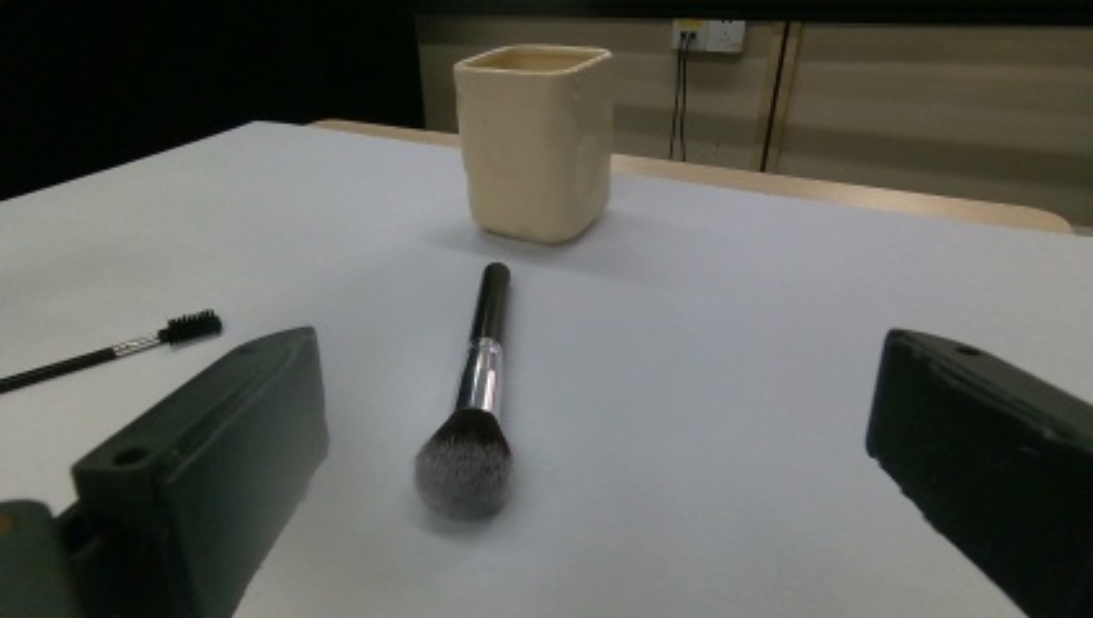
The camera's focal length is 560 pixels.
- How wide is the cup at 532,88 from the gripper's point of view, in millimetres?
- 96 mm
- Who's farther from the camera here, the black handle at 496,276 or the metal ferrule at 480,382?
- the black handle
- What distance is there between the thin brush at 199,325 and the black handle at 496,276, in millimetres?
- 160 mm
